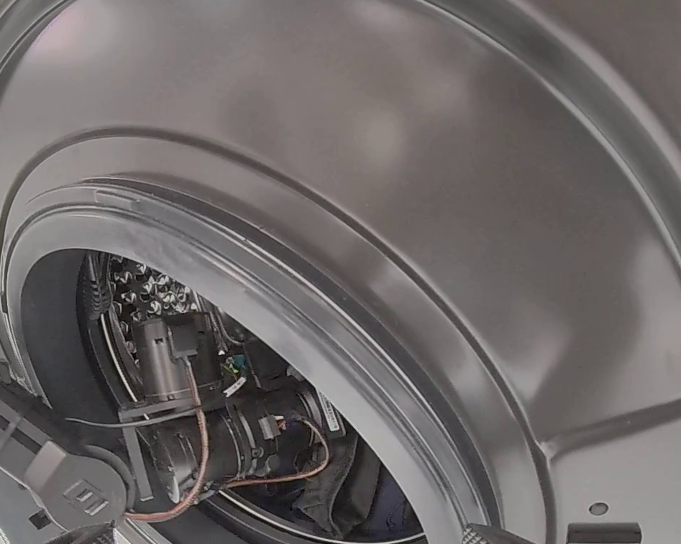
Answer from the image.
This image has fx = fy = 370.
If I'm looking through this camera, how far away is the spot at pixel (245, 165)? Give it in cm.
I'd estimate 8.5 cm.
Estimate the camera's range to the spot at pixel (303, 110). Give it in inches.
I'd estimate 2.9 in.
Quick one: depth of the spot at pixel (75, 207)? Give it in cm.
Estimated at 10.8 cm.
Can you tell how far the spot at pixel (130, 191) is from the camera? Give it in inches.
It's 3.8 in away.
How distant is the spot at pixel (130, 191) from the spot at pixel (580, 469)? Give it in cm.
It comes to 14.0 cm.
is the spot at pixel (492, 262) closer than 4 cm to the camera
nope
